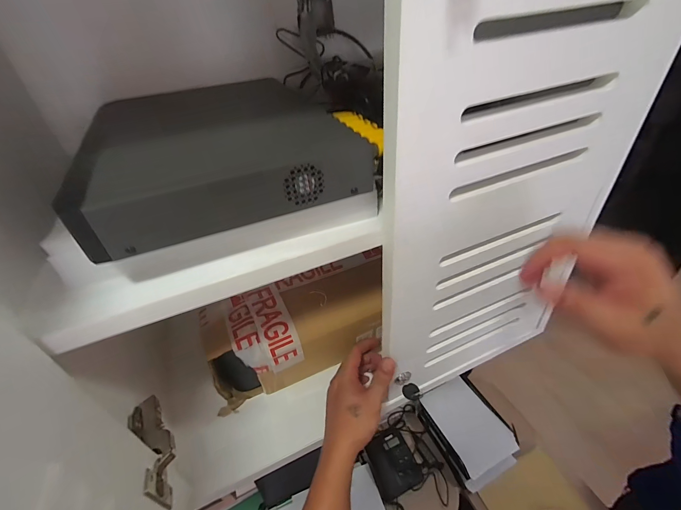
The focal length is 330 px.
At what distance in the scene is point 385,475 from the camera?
1.198 meters

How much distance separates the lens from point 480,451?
4.042ft

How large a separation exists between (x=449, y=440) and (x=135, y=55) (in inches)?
56.52

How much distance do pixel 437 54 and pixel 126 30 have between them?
1.448 feet

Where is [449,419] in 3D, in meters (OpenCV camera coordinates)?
(0.426, 0.647, 1.294)

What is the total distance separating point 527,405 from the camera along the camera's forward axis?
1.370 meters

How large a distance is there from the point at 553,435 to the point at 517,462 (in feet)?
0.782

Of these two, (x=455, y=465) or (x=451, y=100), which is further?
(x=455, y=465)

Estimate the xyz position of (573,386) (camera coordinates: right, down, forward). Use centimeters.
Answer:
(90.6, 51.5, 127.8)

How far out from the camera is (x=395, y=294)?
0.341m

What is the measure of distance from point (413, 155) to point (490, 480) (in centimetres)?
137.7

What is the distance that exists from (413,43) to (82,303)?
30.3 centimetres

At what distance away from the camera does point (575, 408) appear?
1.280m

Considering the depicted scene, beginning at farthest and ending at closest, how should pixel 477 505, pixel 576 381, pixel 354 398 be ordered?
pixel 576 381 > pixel 477 505 > pixel 354 398

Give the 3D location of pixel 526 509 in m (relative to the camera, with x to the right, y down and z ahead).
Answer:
(0.640, 0.876, 1.132)

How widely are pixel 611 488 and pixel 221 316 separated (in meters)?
1.555

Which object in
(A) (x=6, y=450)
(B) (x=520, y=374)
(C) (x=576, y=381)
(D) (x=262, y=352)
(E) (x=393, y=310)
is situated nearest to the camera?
(A) (x=6, y=450)

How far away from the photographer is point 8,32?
0.362 meters

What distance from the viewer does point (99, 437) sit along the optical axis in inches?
10.51

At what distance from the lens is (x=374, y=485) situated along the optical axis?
119.6 cm

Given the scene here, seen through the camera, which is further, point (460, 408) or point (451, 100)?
point (460, 408)

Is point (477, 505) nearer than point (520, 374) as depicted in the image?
Yes

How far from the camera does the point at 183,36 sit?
475mm
